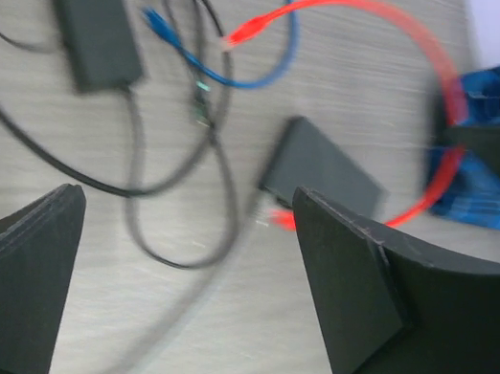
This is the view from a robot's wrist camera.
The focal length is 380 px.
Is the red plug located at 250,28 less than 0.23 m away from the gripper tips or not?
No

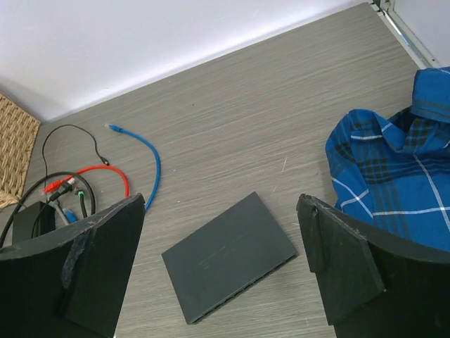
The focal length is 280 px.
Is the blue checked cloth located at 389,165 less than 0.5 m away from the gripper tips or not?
Yes

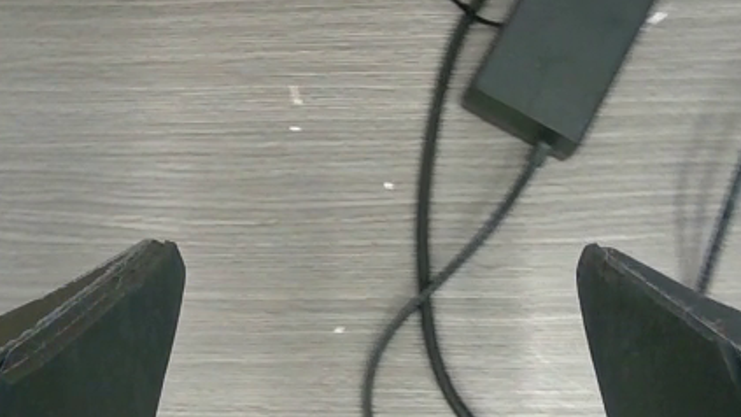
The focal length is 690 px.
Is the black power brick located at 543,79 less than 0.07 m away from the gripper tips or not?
No

